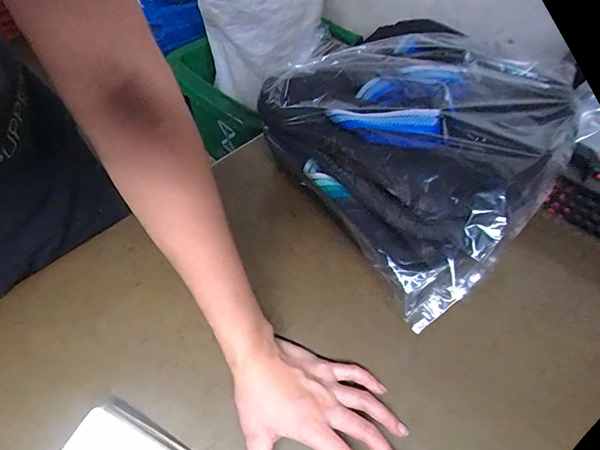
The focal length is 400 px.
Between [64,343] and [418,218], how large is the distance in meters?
0.341

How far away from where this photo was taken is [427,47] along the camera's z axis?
0.392 meters

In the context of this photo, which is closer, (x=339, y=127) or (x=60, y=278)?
(x=339, y=127)

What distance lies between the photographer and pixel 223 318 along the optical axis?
303 millimetres

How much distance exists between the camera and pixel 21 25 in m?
0.203

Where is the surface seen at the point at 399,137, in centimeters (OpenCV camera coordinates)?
(7.8, -6.9, 31.0)

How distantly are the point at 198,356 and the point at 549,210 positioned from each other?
1.519 feet

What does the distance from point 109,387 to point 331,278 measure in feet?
0.753

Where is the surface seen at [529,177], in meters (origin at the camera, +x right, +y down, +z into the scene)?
(0.166, -0.034, 0.287)

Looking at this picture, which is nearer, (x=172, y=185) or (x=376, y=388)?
(x=172, y=185)

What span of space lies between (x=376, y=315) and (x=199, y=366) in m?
0.175

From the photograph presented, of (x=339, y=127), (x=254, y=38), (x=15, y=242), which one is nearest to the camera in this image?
(x=339, y=127)

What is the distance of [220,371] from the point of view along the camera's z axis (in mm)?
356

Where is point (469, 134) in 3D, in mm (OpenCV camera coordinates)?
(132, -71, 309)

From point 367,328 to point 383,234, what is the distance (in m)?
0.096

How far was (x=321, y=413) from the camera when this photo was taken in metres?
0.314

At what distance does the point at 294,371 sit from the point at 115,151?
8.59 inches

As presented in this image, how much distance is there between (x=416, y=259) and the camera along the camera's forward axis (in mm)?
355

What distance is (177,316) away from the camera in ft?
1.258

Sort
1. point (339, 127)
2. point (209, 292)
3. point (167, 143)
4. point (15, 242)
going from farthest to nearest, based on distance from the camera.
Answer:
1. point (15, 242)
2. point (339, 127)
3. point (209, 292)
4. point (167, 143)

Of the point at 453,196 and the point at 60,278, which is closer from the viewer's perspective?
the point at 453,196

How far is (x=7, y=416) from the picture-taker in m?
0.331

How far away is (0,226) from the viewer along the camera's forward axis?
0.353 metres
